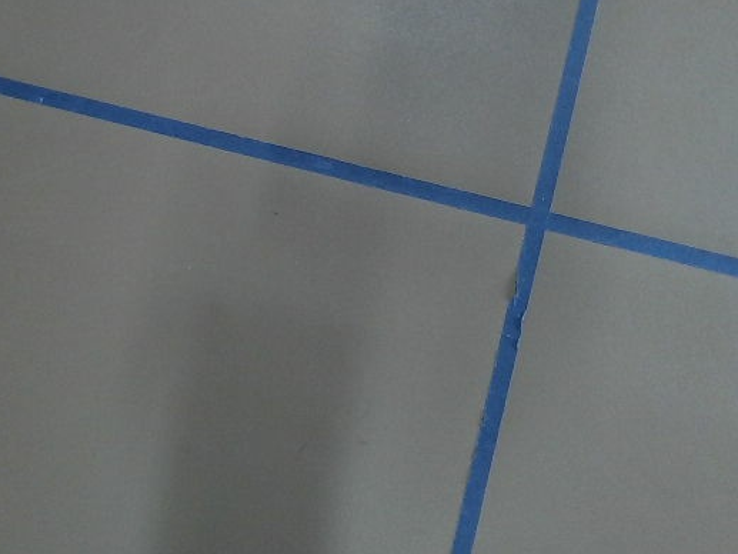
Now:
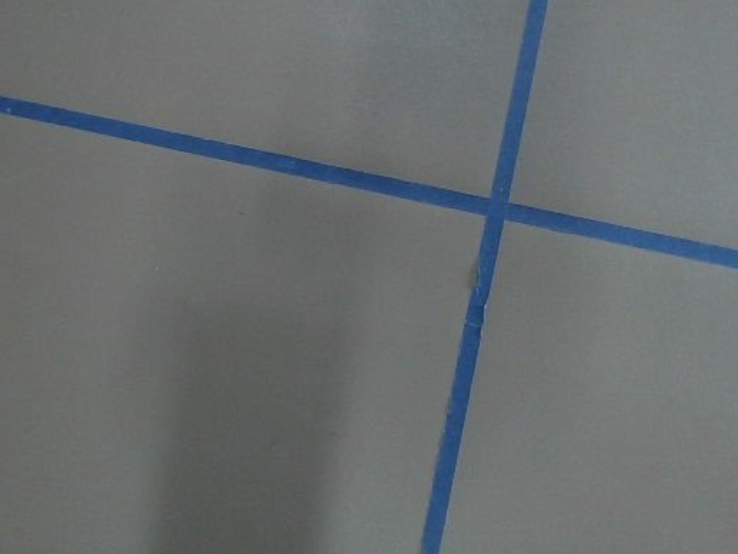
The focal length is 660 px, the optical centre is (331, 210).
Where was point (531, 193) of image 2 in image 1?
[574, 203]
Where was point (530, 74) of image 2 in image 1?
[576, 81]
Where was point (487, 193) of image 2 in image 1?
[528, 202]
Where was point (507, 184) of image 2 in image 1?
[549, 194]
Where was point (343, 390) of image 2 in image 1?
[374, 398]
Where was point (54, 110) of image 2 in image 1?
[87, 102]
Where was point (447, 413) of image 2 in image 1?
[480, 425]
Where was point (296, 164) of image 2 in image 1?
[332, 166]
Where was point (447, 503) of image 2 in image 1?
[477, 516]
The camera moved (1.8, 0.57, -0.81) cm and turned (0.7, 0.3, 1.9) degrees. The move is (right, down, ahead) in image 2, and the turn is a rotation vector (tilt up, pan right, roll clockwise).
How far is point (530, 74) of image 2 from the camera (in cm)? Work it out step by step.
In image 1: (576, 81)
Lens distortion: small
Without the rotation = (576, 81) rotated by (-0.7, -0.3, -1.9) degrees = (567, 82)
Parallax in x = 567 − 530 = 37 px
Pixels from centre = 567 − 331 = 236 px
Depth = (focal length × move right − pixels from centre × move ahead) ÷ parallax = (660 × 1.8 − 236 × (-0.81)) ÷ 37 = (1188 − (-191.16)) ÷ 37 = 1379.16 ÷ 37 = 37.3 cm
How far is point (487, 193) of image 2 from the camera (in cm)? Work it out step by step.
In image 1: (528, 202)
Lens distortion: small
Without the rotation = (528, 202) rotated by (-0.7, -0.3, -1.9) degrees = (524, 204)
Parallax in x = 524 − 487 = 37 px
Pixels from centre = 524 − 331 = 193 px
Depth = (focal length × move right − pixels from centre × move ahead) ÷ parallax = (660 × 1.8 − 193 × (-0.81)) ÷ 37 = (1188 − (-156.33)) ÷ 37 = 1344.33 ÷ 37 = 36.3 cm
